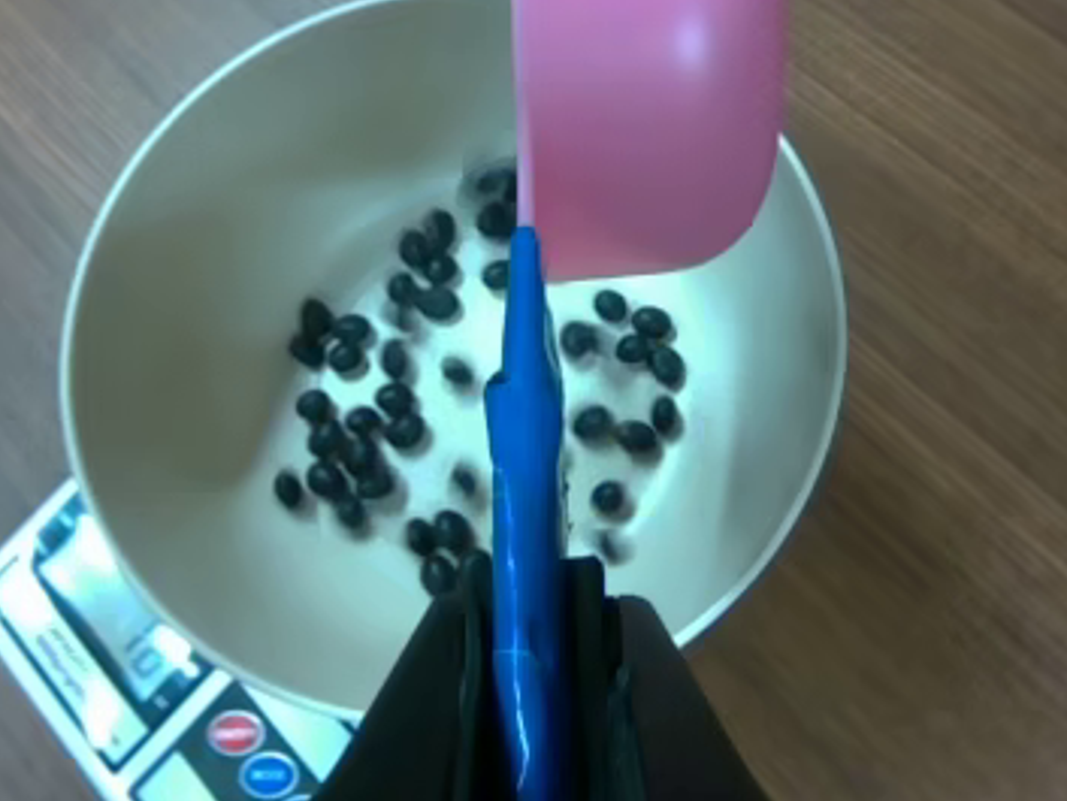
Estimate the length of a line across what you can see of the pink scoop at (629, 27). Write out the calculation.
Real size: about 3.4 cm
Edge pixels: (514, 30), (783, 25)
Size in pixels = sqrt((783 - 514)^2 + (30 - 25)^2) = 269 px
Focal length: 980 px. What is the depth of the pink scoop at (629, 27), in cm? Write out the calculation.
Distance = focal length * real size / size in pixels = 980 * 3.4 / 269 = 12.4 cm
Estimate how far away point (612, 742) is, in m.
0.071
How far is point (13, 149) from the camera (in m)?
0.357
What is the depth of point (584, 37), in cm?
12.0
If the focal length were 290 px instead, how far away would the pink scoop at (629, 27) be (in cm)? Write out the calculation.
Distance = focal length * real size / size in pixels = 290 * 3.4 / 269 = 3.7 cm
